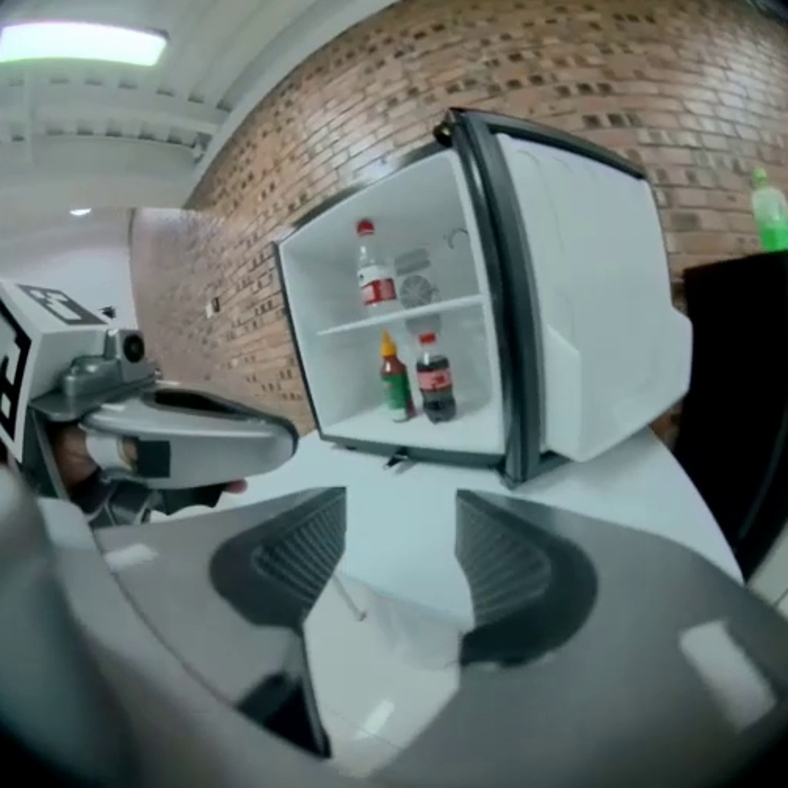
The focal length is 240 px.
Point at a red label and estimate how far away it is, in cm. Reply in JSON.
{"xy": [378, 293], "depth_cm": 39.2}
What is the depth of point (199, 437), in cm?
8.2
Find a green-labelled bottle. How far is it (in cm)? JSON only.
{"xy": [397, 383], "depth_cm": 44.5}
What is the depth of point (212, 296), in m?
1.421
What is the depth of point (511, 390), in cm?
24.7
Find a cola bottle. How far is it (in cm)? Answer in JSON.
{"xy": [434, 379], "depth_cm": 39.6}
